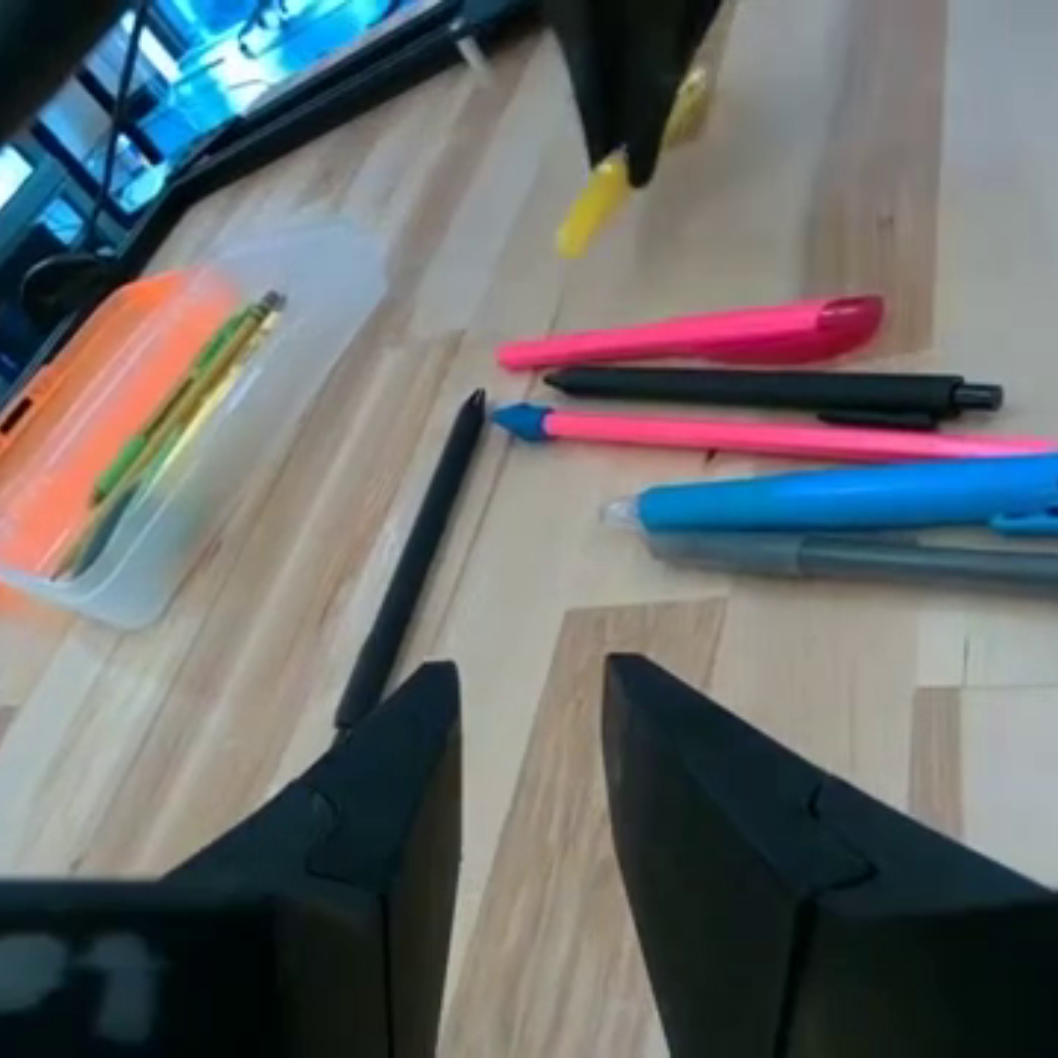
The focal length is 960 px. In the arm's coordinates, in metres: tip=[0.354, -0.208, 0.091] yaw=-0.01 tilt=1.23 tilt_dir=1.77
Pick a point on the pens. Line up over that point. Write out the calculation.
Pens: at (918, 483)
Going straight down, the gripper lands at: (797, 1007)
Error right in the picture ≈ 0.057 m
Error up in the picture ≈ 0.094 m
Picture right, in the arm's axes = (cos(yaw), sin(yaw)) = (cos(-0.01), sin(-0.01)) = (1.000, -0.010)
Picture up, in the arm's axes = (-sin(yaw), cos(yaw)) = (0.010, 1.000)
Move = error right × picture right + error up × picture up = 0.057 × (1.000, -0.010) + 0.094 × (0.010, 1.000) = (0.058, 0.093) m
New position = tip + move = (0.354, -0.208) + (0.058, 0.093) = (0.412, -0.115) m
Length of the move = √(0.058² + 0.093²) = 0.110 m
Lined up before moving (within 0.02 m)? 0.110 ≥ 0.02, so no
